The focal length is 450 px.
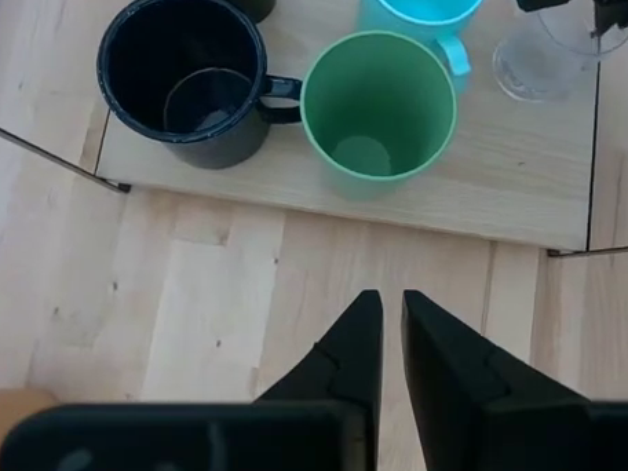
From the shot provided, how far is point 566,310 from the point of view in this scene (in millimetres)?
386

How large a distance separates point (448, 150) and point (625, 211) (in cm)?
19.4

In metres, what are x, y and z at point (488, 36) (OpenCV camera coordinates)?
(0.152, -0.174, 0.375)

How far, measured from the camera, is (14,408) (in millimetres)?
326

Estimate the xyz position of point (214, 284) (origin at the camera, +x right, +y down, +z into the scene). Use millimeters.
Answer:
(-85, 42, 394)

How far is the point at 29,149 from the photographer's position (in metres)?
0.41

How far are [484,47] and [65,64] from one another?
1.232ft

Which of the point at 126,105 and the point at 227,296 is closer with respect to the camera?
the point at 126,105

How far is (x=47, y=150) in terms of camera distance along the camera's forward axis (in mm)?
410

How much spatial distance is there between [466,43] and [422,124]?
0.14m

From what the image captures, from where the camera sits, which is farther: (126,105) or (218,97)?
(218,97)

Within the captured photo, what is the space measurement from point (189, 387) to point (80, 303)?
0.12 m

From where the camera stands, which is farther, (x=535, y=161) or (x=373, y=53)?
(x=535, y=161)

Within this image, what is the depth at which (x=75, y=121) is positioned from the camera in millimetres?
414

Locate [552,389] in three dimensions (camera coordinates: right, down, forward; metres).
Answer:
(0.033, 0.021, 0.059)

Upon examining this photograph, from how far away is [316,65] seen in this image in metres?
0.24

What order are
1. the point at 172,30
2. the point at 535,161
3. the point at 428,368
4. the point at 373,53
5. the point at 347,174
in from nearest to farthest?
1. the point at 428,368
2. the point at 347,174
3. the point at 373,53
4. the point at 172,30
5. the point at 535,161

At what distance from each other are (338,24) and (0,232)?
13.33 inches

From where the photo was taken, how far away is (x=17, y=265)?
0.40m

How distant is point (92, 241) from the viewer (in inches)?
15.74

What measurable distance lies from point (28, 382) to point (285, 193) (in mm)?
263

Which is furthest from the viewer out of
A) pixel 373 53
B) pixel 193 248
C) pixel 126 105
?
pixel 193 248

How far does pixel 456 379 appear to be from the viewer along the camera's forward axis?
0.210ft
